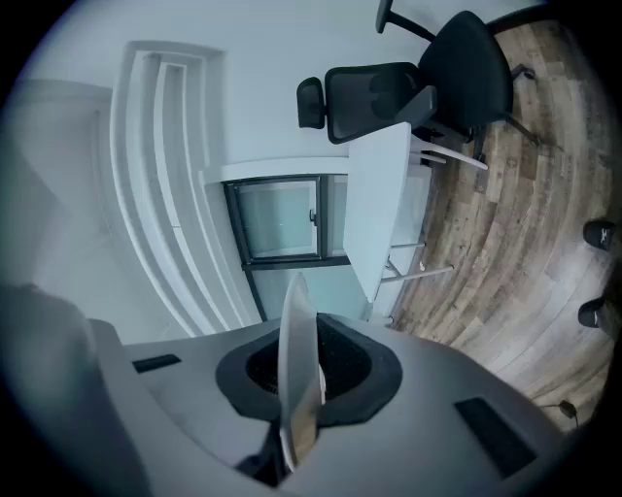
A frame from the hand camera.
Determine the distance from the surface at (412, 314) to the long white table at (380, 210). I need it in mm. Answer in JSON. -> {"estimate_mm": 1333}
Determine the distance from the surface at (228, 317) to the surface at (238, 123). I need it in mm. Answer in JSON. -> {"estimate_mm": 1825}
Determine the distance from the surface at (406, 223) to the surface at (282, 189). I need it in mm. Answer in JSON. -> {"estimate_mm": 1148}
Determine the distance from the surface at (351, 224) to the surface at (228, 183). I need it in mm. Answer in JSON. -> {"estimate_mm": 1075}
